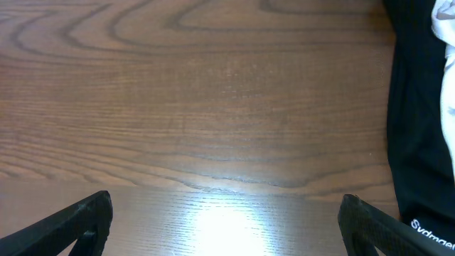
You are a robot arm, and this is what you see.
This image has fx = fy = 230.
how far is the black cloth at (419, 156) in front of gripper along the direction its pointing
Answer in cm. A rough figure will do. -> I'd say 14 cm.
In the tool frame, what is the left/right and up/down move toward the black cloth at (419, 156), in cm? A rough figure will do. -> It's 21 cm right and 6 cm down.
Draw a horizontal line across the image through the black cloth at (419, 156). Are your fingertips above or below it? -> In the image, the fingertips are below the black cloth at (419, 156).
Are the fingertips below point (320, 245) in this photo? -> No.
